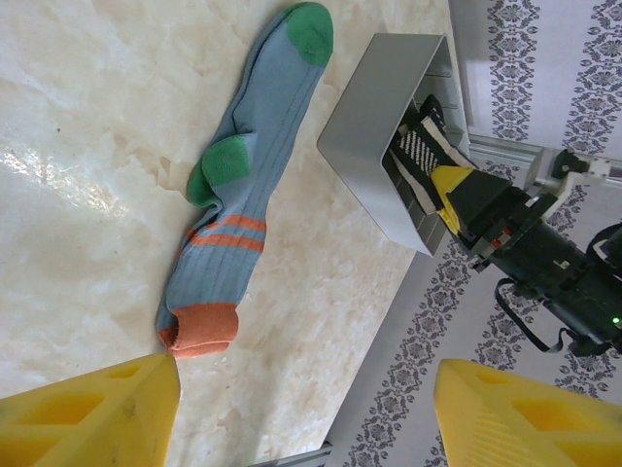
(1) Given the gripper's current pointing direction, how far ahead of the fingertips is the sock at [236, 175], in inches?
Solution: 9.2 inches
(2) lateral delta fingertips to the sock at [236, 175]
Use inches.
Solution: left 2.3 inches
